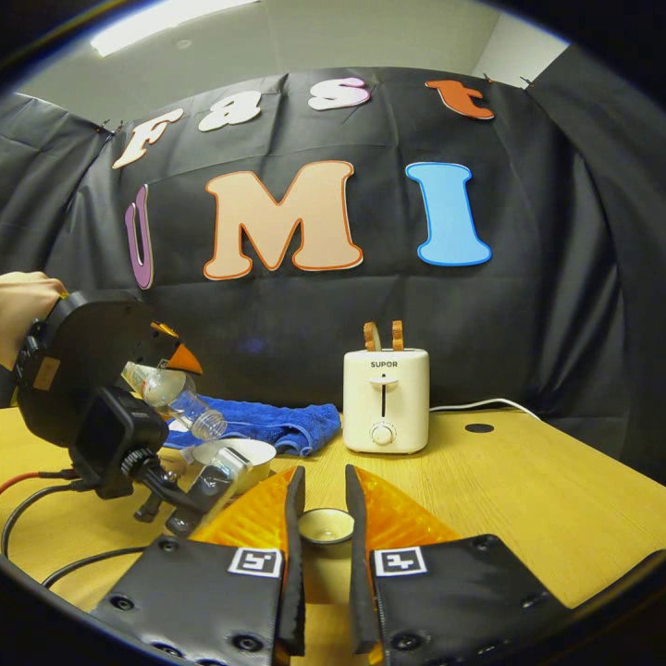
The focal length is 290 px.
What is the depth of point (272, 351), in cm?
68.5
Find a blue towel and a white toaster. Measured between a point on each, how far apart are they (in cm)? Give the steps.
Blue towel: pixel (301, 428), depth ~ 43.3 cm
White toaster: pixel (387, 376), depth ~ 40.3 cm
Gap across the image ~ 15.8 cm
Depth gap = 43.3 - 40.3 = 3.0 cm
Distance = sqrt(gap across the image**2 + depth gap**2) = sqrt(15.8**2 + 3.0**2) = 16.1 cm
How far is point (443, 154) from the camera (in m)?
0.564
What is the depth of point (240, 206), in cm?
64.1
